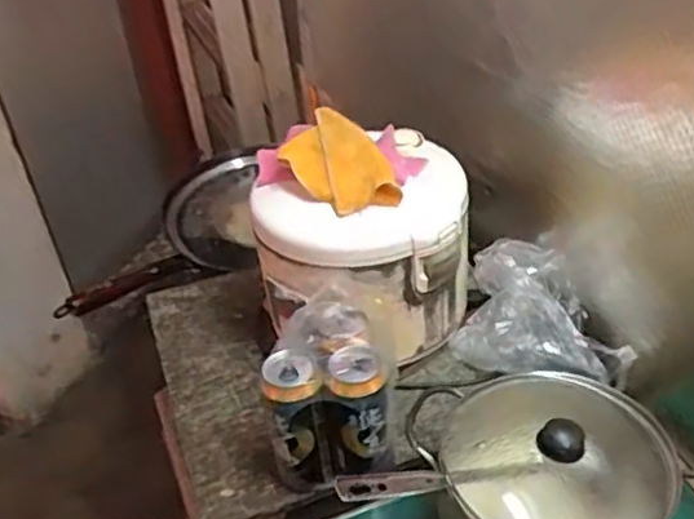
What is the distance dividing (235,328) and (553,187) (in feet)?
1.799

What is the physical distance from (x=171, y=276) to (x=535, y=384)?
70.9 centimetres

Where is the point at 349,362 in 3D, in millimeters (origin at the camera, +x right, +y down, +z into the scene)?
(3, 105, 779)

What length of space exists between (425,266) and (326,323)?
14.3 centimetres

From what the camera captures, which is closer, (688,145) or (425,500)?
(688,145)

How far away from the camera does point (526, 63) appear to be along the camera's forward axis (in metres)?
1.701

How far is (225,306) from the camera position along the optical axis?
1139mm

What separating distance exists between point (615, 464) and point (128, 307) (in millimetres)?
1834

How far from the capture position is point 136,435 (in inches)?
87.88

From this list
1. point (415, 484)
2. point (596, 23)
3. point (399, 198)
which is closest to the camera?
point (415, 484)

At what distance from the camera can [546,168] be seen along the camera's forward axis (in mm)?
1233

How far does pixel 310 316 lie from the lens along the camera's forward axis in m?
0.851

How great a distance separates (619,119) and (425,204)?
23.3cm

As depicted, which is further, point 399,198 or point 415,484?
point 399,198

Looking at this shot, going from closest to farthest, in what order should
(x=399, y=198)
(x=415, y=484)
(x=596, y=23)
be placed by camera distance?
(x=415, y=484) < (x=399, y=198) < (x=596, y=23)

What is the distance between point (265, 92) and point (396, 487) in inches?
60.17

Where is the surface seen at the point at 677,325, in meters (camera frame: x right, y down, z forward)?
(0.390, 0.077, 0.867)

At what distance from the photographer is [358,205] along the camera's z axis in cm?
87.2

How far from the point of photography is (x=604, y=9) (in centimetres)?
165.3

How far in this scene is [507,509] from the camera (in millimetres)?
779

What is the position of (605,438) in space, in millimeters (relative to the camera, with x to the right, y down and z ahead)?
(259, 179, 735)

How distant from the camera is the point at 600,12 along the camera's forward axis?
1656mm

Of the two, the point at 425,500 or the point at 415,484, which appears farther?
the point at 425,500
